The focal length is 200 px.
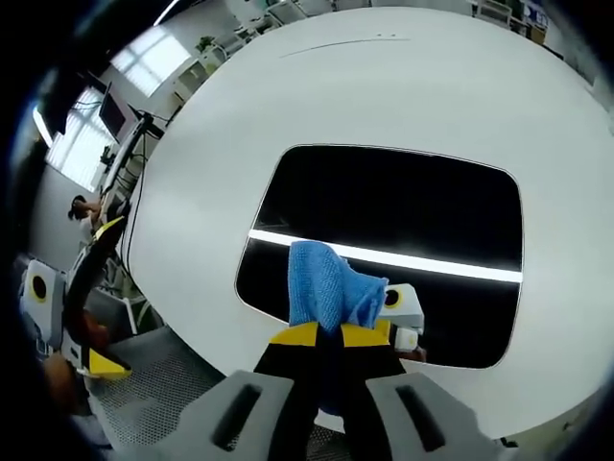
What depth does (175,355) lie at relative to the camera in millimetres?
174

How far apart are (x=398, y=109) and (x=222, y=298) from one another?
268 mm

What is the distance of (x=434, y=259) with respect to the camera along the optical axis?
118 millimetres

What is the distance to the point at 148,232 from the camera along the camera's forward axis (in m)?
0.284

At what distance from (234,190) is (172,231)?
0.132 m

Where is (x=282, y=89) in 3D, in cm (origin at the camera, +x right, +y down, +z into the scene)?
(-5.7, -23.4, 26.5)

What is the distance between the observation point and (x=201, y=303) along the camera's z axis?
0.592ft

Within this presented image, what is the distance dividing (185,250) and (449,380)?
0.985 ft

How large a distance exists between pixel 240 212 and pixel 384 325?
0.169 m

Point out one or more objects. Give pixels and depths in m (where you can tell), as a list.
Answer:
- mirror [403, 230]
- blue cloth [327, 287]: 0.109 m

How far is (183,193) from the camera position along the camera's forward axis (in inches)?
10.30

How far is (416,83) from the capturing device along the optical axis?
0.182 m

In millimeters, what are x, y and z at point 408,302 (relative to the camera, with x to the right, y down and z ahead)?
(56, 43, 112)

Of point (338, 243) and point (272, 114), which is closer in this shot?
point (338, 243)

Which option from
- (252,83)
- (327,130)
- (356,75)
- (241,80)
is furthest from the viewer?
(241,80)

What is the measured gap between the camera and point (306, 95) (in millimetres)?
235

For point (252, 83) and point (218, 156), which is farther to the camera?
point (252, 83)

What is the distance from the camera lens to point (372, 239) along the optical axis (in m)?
0.138
